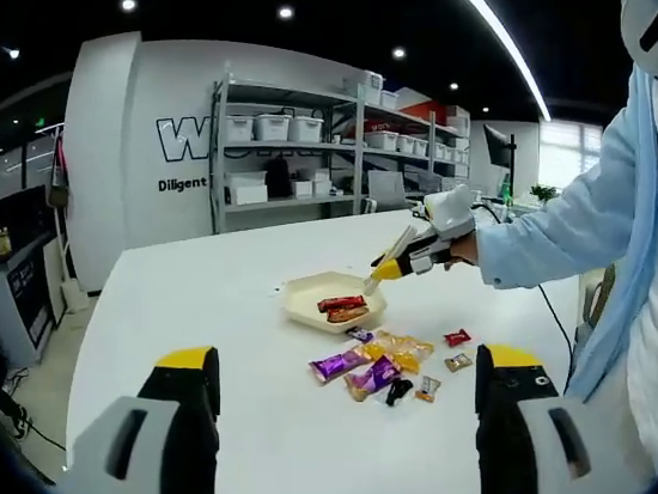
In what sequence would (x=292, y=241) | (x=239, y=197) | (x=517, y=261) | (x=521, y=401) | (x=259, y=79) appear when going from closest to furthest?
(x=521, y=401)
(x=517, y=261)
(x=292, y=241)
(x=239, y=197)
(x=259, y=79)

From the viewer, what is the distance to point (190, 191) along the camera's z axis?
231.1 centimetres

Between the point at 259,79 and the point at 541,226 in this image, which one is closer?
the point at 541,226

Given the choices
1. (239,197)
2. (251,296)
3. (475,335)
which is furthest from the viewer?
(239,197)

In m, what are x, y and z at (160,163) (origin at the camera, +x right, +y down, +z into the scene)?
(-1.707, -0.813, 2.036)

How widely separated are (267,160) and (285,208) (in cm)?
59.6

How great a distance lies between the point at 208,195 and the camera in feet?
7.996

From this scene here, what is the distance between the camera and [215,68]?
2.079 meters

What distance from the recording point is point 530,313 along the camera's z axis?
427mm

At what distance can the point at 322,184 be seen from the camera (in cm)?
277.9

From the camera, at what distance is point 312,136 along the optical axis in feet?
7.636

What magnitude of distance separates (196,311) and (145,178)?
2.298 metres

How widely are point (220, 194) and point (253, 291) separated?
1.683 meters

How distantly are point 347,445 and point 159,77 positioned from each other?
305.1 cm

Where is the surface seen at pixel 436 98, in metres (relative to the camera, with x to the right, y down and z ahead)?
(2.162, -3.064, 4.237)

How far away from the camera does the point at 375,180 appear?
2845mm

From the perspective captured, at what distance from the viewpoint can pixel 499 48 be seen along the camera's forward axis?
6.835 feet

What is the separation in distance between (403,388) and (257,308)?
33.2 centimetres

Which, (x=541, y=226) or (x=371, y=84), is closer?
(x=541, y=226)

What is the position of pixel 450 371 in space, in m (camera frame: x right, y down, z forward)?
(0.180, 0.192, 0.320)

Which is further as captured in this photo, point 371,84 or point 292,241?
point 371,84

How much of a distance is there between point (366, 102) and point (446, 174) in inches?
96.71

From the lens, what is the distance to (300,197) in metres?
2.530
